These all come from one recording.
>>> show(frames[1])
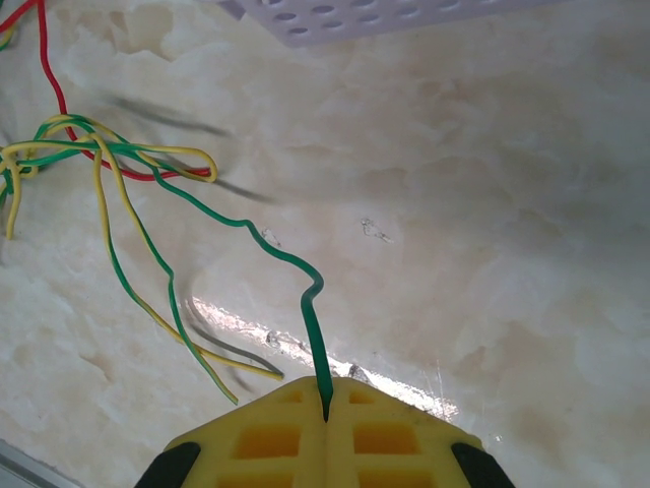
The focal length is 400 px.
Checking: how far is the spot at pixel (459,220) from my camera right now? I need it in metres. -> 0.178 metres
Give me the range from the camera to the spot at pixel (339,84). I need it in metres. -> 0.185 metres
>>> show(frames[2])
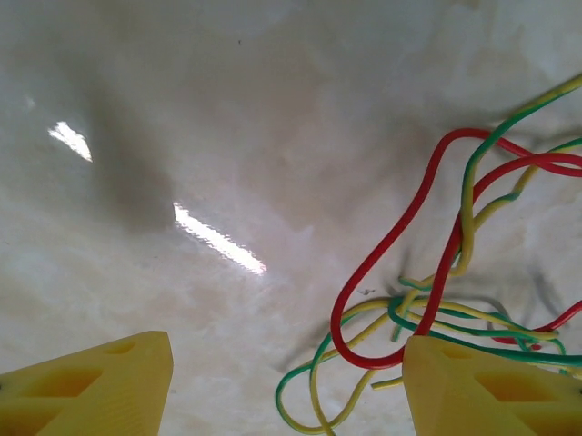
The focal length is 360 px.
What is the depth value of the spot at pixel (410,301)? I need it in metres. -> 0.157 metres
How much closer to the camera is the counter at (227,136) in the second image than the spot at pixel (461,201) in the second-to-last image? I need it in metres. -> 0.076 metres
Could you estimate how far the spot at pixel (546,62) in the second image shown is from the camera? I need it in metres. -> 0.113 metres
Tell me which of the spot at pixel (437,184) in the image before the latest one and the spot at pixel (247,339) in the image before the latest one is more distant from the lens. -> the spot at pixel (247,339) in the image before the latest one
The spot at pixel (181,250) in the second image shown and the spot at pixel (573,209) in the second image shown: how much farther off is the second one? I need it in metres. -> 0.036 metres
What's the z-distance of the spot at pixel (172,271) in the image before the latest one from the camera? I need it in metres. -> 0.219 metres
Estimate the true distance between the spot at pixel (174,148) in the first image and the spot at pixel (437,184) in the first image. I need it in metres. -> 0.134 metres
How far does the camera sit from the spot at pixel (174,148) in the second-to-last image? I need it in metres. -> 0.207 metres
